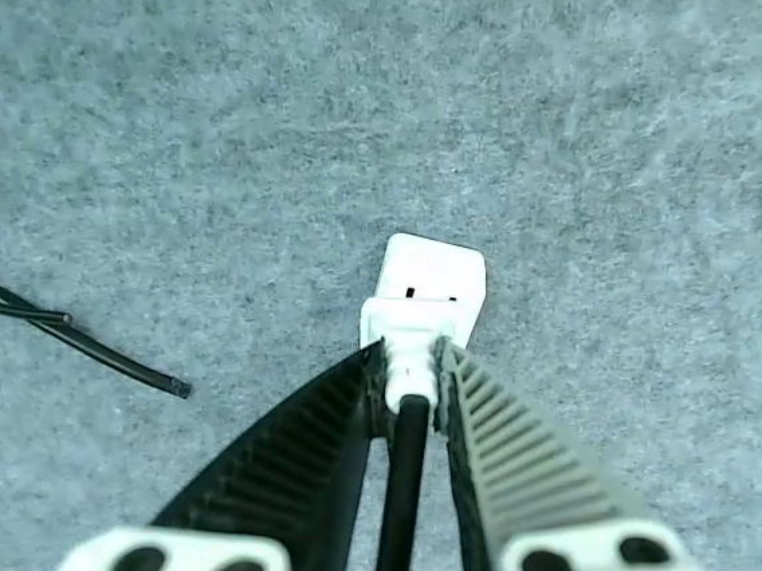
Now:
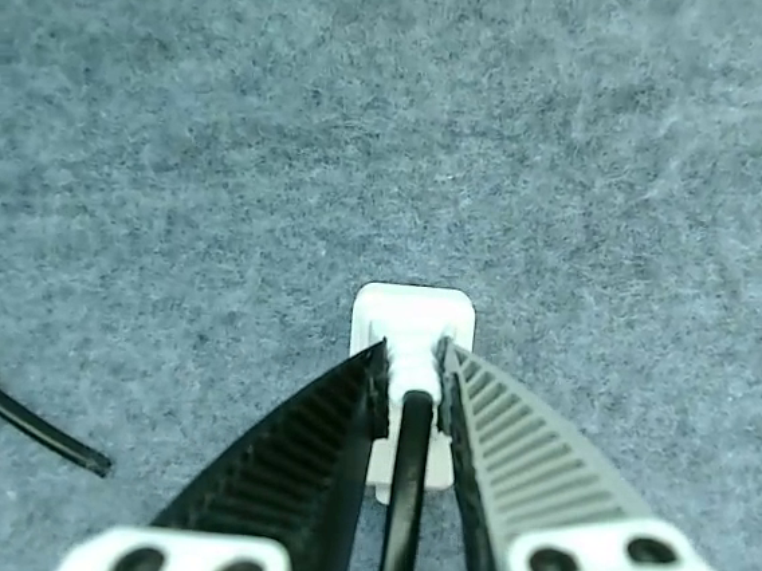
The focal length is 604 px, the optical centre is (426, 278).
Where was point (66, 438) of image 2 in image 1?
[151, 372]
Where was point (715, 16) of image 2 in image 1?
[713, 14]
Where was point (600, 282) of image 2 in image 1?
[586, 254]
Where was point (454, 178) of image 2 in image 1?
[456, 171]
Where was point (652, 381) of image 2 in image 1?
[626, 329]
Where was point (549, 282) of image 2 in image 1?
[541, 254]
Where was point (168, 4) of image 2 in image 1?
[182, 20]
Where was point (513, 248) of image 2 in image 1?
[509, 227]
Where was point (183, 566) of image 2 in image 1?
on the gripper
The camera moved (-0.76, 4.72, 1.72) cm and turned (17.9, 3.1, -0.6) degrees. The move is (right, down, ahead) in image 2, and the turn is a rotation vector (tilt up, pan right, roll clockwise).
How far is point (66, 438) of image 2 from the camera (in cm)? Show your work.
Match in image 1: (151, 372)
Lens distortion: small
With the camera's turn undone = (151, 372) rotated by (-17.9, -3.1, 0.6) degrees = (76, 585)
Parallax in y = 585 - 438 = 147 px
Pixels from centre = 585 - 278 = 307 px
Depth = (focal length * move down - pixels from centre * move ahead) / parallax = (604 * 4.72 - 307 * 1.72) / 147 = (2850.88 - 528.04) / 147 = 2322.84 / 147 = 15.8 cm
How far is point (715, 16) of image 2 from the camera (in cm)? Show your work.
Match in image 1: (713, 14)
Lens distortion: small
With the camera's turn undone = (713, 14) rotated by (-17.9, -3.1, 0.6) degrees = (655, 223)
Parallax in y = 223 - 16 = 207 px
Pixels from centre = 223 - 278 = -55 px
Depth = (focal length * move down - pixels from centre * move ahead) / parallax = (604 * 4.72 - (-55) * 1.72) / 207 = (2850.88 - (-94.6)) / 207 = 2945.48 / 207 = 14.2 cm
